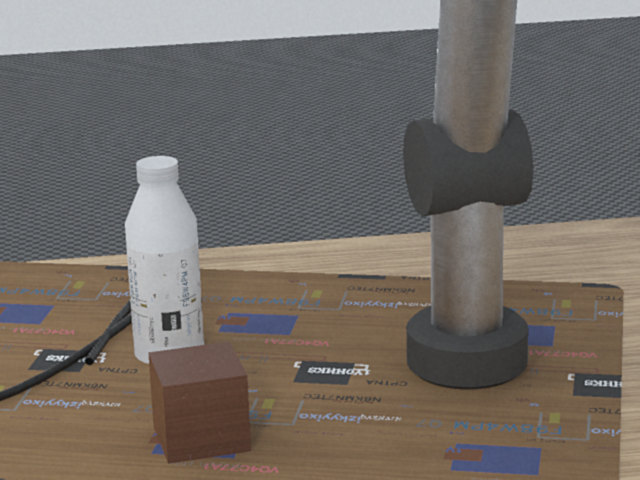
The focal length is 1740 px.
Give me the range from the camera to the bottle at (163, 262).
1.27 m from the camera.
Say whether the spot at (147, 234) is located less than 3 m from the camera that shot this. True or false?
True
Find the distance between the block at (199, 402) and the camera.
I'd estimate 1.15 m.
Which one's further back, the spot at (579, 173) or the spot at (179, 421)?
The spot at (579, 173) is the more distant one.
Give the depth of the spot at (557, 102) relative to the camera.
Maybe 5.01 m.
Which is closer to where the photo was taken from, the spot at (30, 351) or the spot at (402, 196)?
The spot at (30, 351), I think.
Please tell me the depth of the spot at (547, 70) as seen from the camera.
Roughly 5.32 m from the viewpoint.
Taking depth into account, what's the distance between the block at (199, 402) and the bottle at (163, 262)?
Straight line: 0.16 m.
